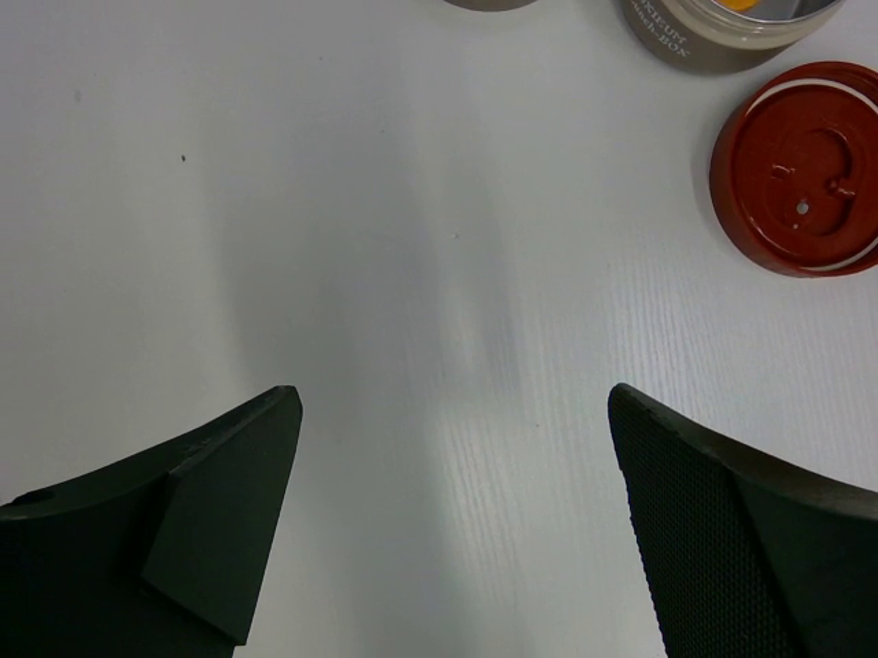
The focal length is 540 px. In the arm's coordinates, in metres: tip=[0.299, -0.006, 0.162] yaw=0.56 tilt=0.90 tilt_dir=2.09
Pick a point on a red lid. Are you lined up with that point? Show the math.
Red lid: at (793, 167)
Going straight down, the gripper lands at: (438, 372)
Offset right in the image ≈ 0.200 m
Offset up in the image ≈ 0.115 m
Image right, in the arm's axes = (cos(yaw), sin(yaw)) = (cos(0.56), sin(0.56)) = (0.847, 0.531)
Image up, in the arm's axes = (-sin(yaw), cos(yaw)) = (-0.531, 0.847)
Move = offset right × image right + offset up × image up = 0.200 × (0.847, 0.531) + 0.115 × (-0.531, 0.847) = (0.108, 0.204) m
New position = tip + move = (0.299, -0.006) + (0.108, 0.204) = (0.407, 0.198) m
Length of the move = √(0.108² + 0.204²) = 0.231 m
Lined up (within 0.02 m)? 0.231 ≥ 0.02, so no
